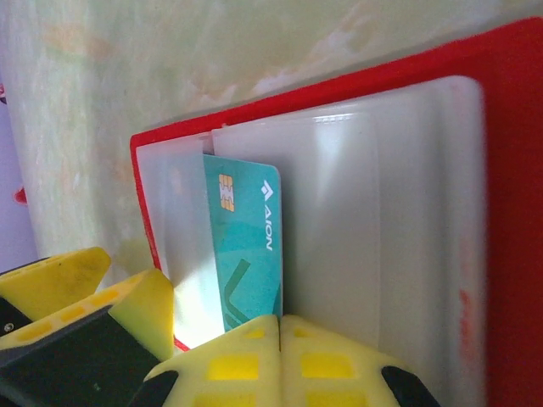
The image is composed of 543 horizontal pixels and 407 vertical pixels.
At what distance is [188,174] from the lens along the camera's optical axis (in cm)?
13.2

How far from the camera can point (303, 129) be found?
87mm

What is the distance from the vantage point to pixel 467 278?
2.58 inches

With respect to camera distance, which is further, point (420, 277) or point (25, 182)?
point (25, 182)

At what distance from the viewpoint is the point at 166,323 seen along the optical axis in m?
0.137

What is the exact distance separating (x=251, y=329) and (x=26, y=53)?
1.297ft

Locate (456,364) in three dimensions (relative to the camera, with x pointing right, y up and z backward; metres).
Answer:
(0.039, -0.034, -0.069)

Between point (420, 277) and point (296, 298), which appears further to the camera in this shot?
point (296, 298)

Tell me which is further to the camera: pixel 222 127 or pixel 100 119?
pixel 100 119

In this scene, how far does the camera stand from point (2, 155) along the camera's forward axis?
0.542 m

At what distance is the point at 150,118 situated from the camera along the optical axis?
0.156 metres

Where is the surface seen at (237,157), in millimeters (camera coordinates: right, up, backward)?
(-12, 15, -107)

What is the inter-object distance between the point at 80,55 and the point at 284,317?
0.733 feet

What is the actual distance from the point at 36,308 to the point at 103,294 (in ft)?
0.341

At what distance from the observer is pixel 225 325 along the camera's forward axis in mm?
125

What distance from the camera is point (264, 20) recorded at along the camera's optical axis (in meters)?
0.095

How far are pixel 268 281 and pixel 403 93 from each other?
6.3cm

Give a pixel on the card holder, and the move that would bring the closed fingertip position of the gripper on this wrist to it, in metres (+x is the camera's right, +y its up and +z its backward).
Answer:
[513,127], offset (0.039, 0.050, 0.037)
